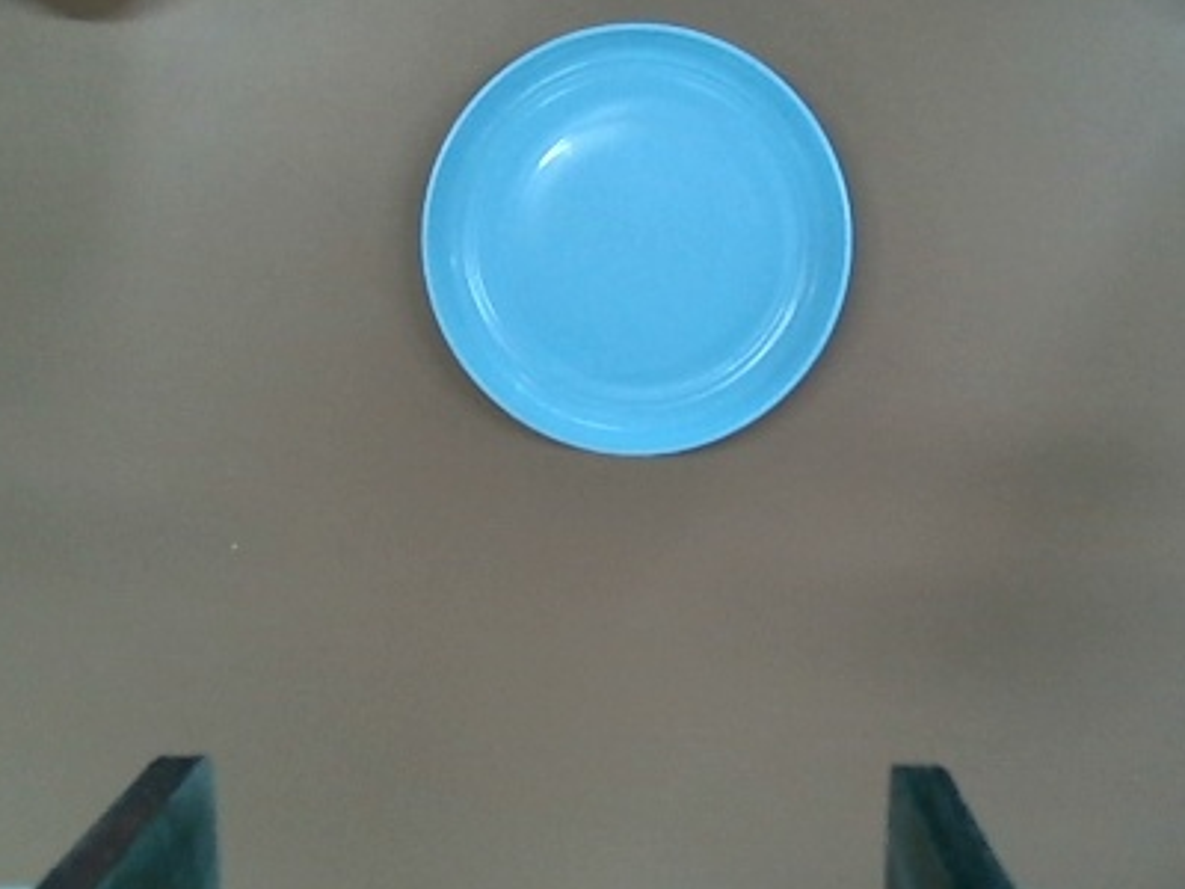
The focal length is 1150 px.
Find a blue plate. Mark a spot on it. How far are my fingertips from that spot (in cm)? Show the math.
Where the fingertips would meet: pixel (562, 792), depth ≈ 16.4 cm
Blue plate: pixel (638, 241), depth ≈ 54.9 cm
Forward = object depth − fingertip depth = 54.9 − 16.4 = 38.5 cm
Right of the fingertips ≈ 1.1 cm
Down from the fingertips ≈ -12.4 cm
Distance = √(forward² + right² + down²) = √(38.5² + 1.1² + (-12.4)²) = 40.5 cm
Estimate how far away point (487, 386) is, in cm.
54.8
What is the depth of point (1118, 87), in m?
0.536
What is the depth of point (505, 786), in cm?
60.1
